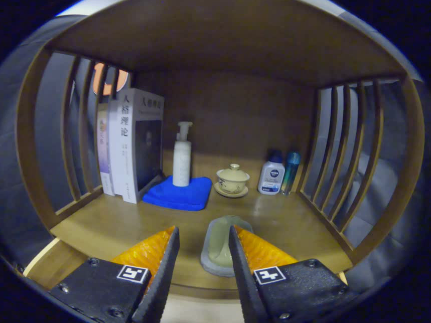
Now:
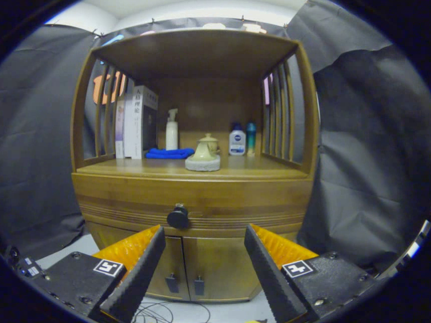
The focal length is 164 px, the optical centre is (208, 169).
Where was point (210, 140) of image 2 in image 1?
[236, 178]
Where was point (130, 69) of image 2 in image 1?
[120, 57]
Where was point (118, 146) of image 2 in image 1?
[104, 179]
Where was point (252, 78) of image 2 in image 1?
[307, 84]
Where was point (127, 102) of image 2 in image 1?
[111, 115]
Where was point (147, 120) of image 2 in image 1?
[144, 141]
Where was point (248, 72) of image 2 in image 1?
[302, 74]
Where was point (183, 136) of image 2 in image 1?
[199, 161]
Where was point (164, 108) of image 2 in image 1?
[173, 119]
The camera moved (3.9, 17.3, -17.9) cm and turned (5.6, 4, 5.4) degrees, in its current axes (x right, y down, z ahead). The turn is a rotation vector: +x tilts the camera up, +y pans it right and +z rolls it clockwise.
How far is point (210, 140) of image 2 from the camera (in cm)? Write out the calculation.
Same point in image 1: (236, 178)
Lens distortion: too large to triangulate
Depth ≈ 56.9 cm
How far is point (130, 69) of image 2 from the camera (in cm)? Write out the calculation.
Same point in image 1: (120, 57)
Lens distortion: too large to triangulate
Depth ≈ 44.6 cm
